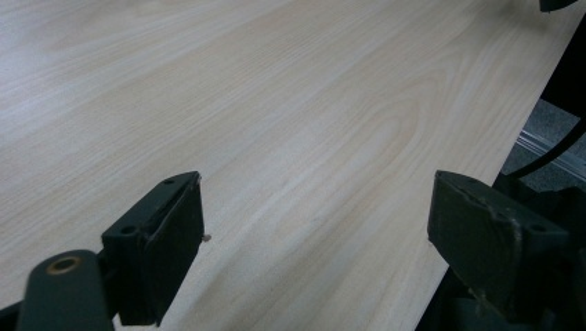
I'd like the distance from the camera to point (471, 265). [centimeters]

7.4

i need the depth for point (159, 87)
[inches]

6.8

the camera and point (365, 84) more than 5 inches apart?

Yes.

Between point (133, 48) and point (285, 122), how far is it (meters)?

0.110

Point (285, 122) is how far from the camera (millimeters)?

172

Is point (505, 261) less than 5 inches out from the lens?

Yes.

